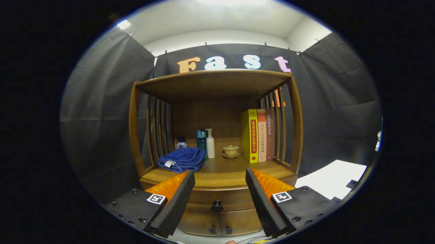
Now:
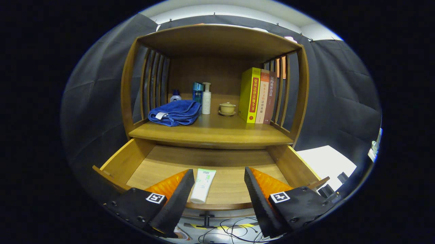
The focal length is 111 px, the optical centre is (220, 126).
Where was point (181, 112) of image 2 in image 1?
[187, 161]
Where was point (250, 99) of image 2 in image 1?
[251, 141]
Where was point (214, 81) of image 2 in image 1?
[215, 125]
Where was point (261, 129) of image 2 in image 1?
[264, 167]
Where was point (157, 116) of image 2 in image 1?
[166, 164]
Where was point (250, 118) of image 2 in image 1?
[253, 158]
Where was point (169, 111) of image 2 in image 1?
[177, 160]
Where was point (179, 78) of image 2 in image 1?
[182, 123]
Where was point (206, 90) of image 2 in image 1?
[209, 136]
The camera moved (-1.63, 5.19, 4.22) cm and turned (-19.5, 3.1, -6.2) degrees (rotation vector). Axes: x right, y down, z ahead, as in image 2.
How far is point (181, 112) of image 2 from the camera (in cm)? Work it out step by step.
In image 1: (187, 161)
Lens distortion: too large to triangulate
Depth by eye ≈ 37.8 cm
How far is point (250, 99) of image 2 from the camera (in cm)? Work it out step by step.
In image 1: (251, 141)
Lens distortion: too large to triangulate
Depth by eye ≈ 43.4 cm
